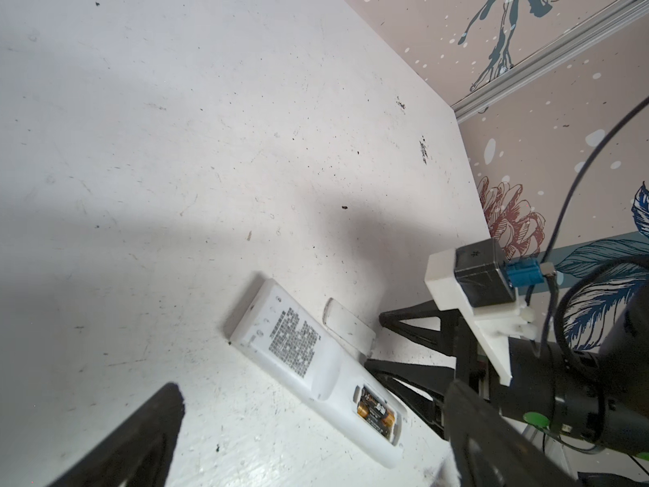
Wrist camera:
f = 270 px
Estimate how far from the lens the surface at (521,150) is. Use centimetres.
72.1 centimetres.
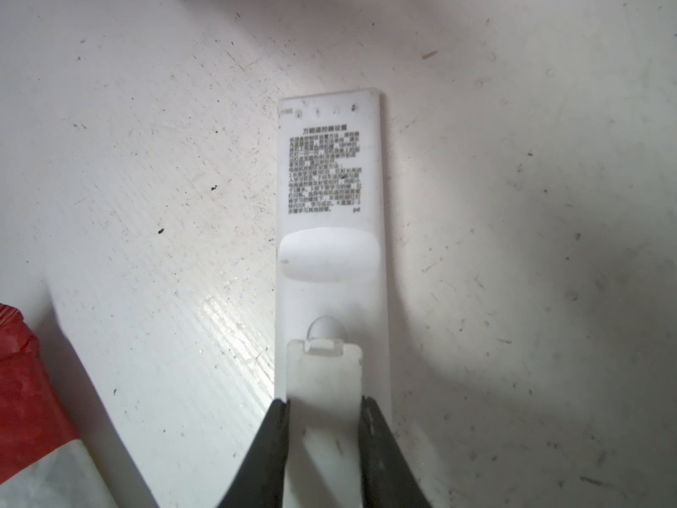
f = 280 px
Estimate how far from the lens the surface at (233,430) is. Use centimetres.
13.1 centimetres.
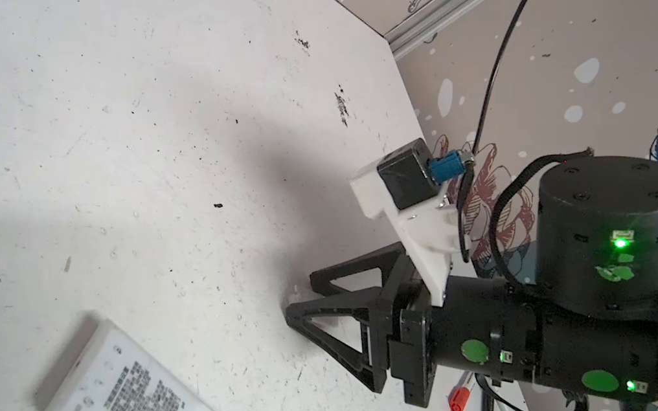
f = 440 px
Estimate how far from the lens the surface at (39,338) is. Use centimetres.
18.0 centimetres.
